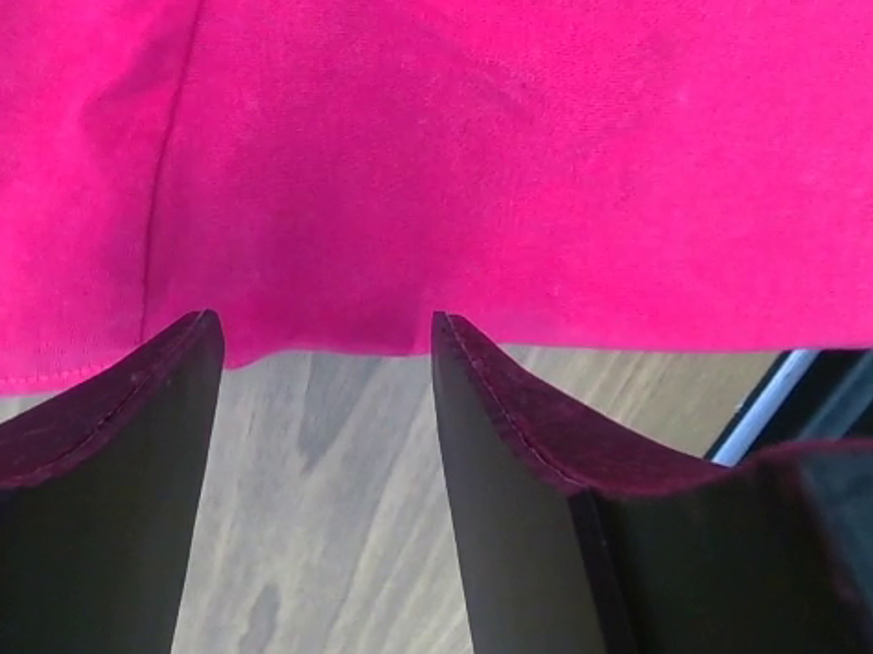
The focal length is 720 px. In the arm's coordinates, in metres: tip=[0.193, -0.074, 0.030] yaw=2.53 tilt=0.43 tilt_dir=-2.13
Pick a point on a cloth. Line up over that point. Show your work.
Cloth: pixel (325, 69)
Where the gripper would land: (329, 280)
Error right in the picture ≈ 0.001 m
Error up in the picture ≈ 0.048 m
Picture right, in the arm's axes = (cos(yaw), sin(yaw)) = (cos(2.53), sin(2.53)) = (-0.819, 0.574)
Picture up, in the arm's axes = (-sin(yaw), cos(yaw)) = (-0.574, -0.819)
Move = error right · picture right + error up · picture up = 0.001 · (-0.819, 0.574) + 0.048 · (-0.574, -0.819) = (-0.028, -0.039) m
Goal = tip + move = (0.193, -0.074) + (-0.028, -0.039) = (0.165, -0.113) m
Distance to move = √((-0.028)² + (-0.039)²) = 0.048 m
Lined up already (within 0.02 m)? 0.048 ≥ 0.02, so no
